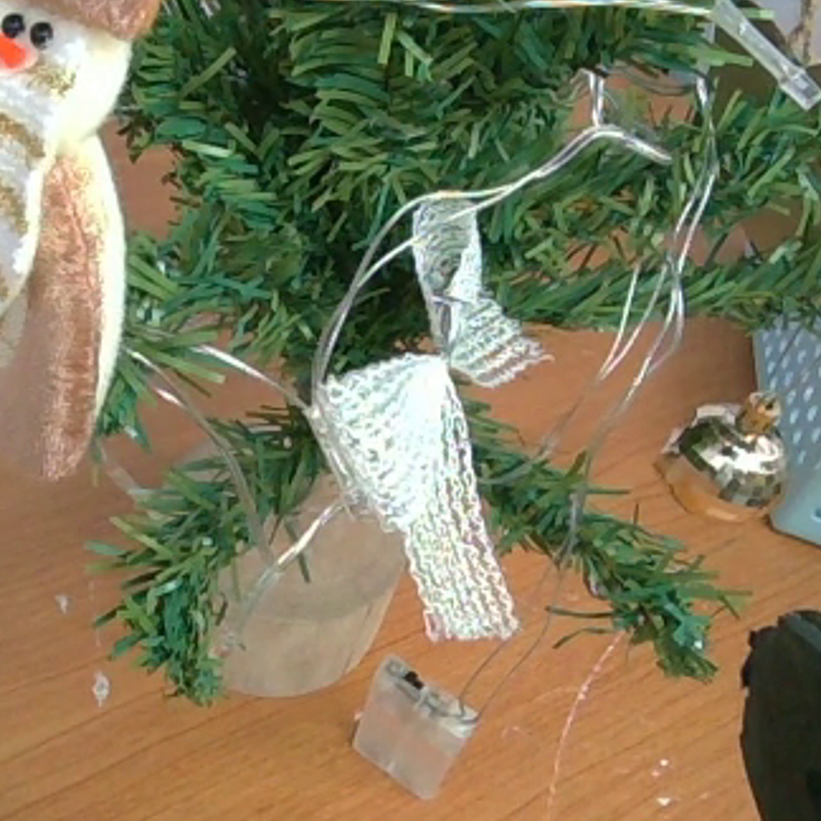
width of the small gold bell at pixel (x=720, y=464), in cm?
Around 3.6cm
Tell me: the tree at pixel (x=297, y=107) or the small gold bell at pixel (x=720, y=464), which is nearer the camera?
The tree
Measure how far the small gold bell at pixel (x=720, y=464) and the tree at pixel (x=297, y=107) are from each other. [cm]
Around 18.2cm
